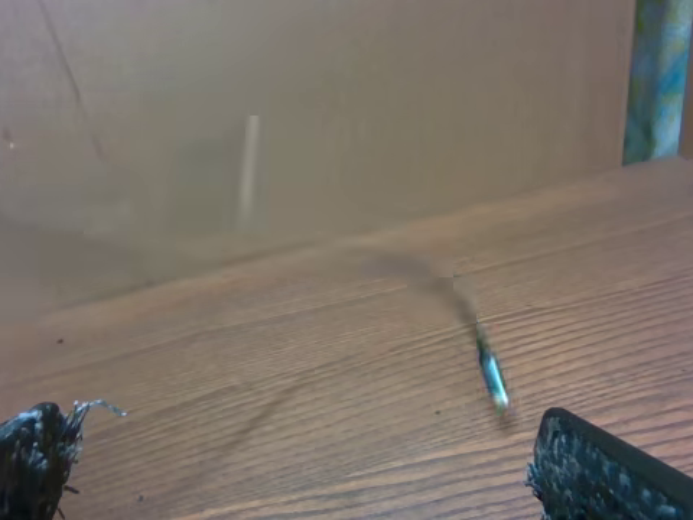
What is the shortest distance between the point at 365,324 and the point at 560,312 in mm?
169

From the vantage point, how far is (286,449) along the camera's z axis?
32.9 centimetres

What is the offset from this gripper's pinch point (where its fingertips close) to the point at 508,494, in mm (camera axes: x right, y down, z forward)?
(100, 99, 179)

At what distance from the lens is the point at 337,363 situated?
1.329ft

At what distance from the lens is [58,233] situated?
58.1 cm

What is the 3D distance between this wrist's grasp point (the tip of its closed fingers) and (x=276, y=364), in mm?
336

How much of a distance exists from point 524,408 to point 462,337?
3.53 inches

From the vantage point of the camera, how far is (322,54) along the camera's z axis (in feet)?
1.80

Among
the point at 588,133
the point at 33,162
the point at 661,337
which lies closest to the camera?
the point at 661,337

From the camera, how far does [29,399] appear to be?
1.446 feet

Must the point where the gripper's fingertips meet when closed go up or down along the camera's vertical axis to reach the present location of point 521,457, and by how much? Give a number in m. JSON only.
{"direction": "down", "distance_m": 0.086}

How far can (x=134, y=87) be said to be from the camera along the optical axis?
0.53 meters

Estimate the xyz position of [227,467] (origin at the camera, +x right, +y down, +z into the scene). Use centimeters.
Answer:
(-8.4, 14.6, 32.5)

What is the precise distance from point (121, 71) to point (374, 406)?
46.4cm

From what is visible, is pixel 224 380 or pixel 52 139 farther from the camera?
pixel 52 139

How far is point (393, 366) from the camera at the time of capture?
15.36 inches

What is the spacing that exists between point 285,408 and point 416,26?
45.2 cm

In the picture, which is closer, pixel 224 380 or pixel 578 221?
pixel 224 380

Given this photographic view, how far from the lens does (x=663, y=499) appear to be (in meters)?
0.07

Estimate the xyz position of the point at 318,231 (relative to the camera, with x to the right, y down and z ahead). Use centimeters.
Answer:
(-3.9, -3.8, 63.9)

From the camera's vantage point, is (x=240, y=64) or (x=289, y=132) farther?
(x=289, y=132)

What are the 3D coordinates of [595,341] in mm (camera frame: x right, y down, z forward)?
(190, 63, 373)

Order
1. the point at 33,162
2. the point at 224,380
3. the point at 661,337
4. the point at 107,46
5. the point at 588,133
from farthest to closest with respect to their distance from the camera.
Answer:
the point at 588,133, the point at 33,162, the point at 107,46, the point at 224,380, the point at 661,337

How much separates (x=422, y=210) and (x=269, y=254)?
218mm

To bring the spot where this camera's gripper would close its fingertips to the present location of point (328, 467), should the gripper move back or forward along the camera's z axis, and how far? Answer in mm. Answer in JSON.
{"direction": "forward", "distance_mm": 216}

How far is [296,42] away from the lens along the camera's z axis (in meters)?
0.54

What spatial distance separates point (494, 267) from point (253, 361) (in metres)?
0.26
